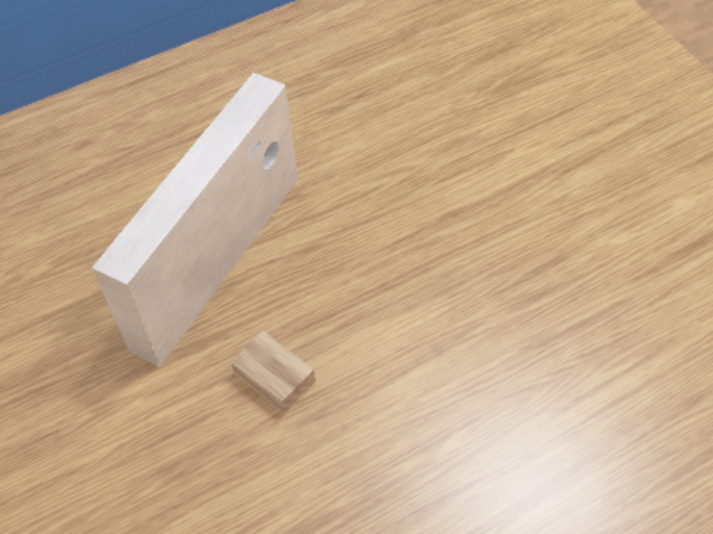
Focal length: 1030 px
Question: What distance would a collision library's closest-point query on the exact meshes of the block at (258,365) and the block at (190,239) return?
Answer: 5.7 centimetres.

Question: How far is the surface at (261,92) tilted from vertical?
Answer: 90 deg.

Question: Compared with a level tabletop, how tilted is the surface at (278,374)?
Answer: 0 deg.

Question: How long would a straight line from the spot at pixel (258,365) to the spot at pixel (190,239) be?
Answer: 11.3 centimetres.

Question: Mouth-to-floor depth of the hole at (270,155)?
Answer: 1.0 centimetres.

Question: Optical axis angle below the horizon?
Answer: 56 deg.

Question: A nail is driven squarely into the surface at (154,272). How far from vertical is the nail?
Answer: 90 deg.

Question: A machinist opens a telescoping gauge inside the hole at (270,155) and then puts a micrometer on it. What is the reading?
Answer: 2.5 centimetres.

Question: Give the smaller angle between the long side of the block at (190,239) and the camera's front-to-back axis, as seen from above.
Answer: 32 deg.

